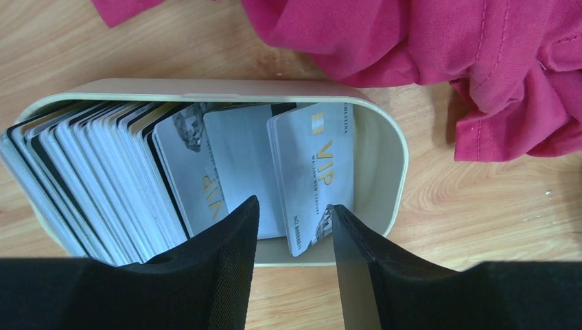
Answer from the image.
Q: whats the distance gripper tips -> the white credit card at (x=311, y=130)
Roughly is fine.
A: It's 4 cm.
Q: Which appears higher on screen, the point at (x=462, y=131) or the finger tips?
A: The point at (x=462, y=131) is higher in the image.
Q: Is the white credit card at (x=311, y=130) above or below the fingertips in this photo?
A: In the photo, the white credit card at (x=311, y=130) is above the fingertips.
